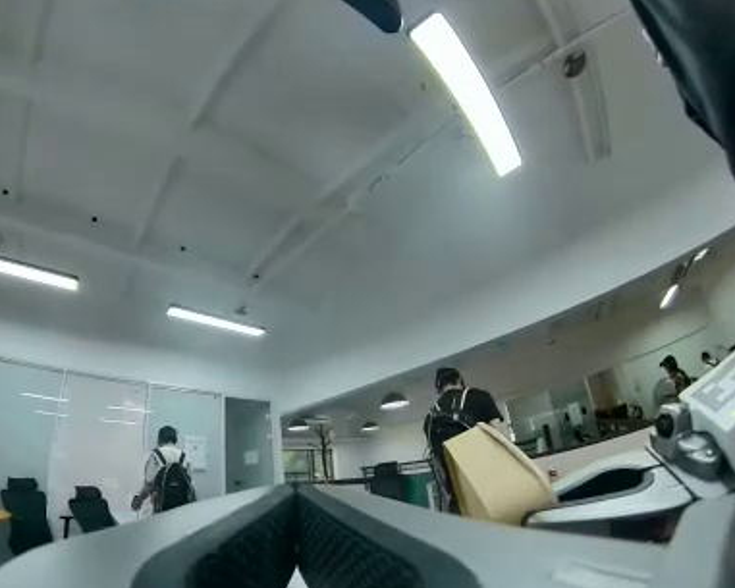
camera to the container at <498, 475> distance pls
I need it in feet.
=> 0.7 feet
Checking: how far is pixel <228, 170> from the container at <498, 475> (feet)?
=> 10.2 feet
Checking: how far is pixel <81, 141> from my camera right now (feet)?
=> 5.9 feet
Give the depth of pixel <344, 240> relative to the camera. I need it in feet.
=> 12.1 feet
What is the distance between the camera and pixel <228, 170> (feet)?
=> 8.5 feet
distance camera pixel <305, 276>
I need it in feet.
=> 13.4 feet
